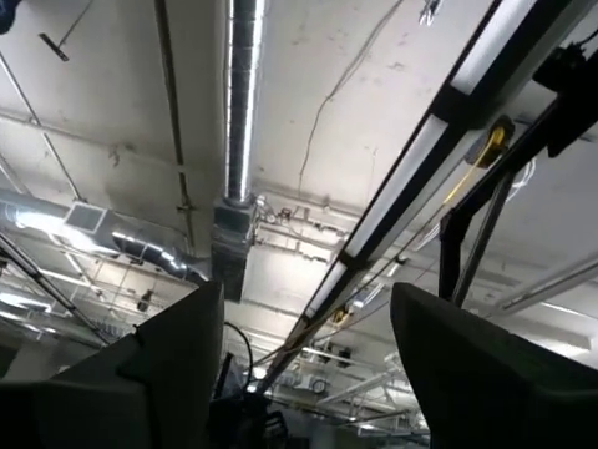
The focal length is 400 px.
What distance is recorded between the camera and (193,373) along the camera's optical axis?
7.6cm

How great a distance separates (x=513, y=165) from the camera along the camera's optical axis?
82.8 centimetres

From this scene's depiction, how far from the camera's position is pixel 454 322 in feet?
0.265

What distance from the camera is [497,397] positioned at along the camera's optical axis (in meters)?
0.066

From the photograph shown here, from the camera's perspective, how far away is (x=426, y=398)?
0.289 feet

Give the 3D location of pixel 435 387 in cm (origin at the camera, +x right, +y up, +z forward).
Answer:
(2.8, -3.4, 8.5)

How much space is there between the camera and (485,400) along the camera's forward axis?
0.069 m

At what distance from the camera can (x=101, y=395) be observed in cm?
4.3

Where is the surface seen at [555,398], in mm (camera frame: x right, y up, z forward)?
(34, -23, 55)

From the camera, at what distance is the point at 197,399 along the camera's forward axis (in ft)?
0.258

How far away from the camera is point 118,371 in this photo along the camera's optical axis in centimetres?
5.8

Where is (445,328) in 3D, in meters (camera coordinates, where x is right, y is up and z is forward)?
(0.028, -0.020, 0.081)

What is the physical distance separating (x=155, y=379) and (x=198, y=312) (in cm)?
2.5
